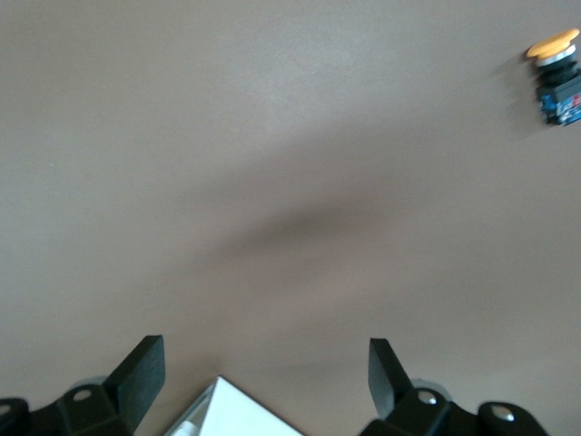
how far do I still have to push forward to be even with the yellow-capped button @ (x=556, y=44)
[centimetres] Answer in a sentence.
In the gripper's forward direction, the gap from the tips to the yellow-capped button @ (x=556, y=44) measures 17.4 cm.
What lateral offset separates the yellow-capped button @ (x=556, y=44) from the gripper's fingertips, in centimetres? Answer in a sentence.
The lateral move that lines the hand up with the yellow-capped button @ (x=556, y=44) is 25.1 cm to the right.
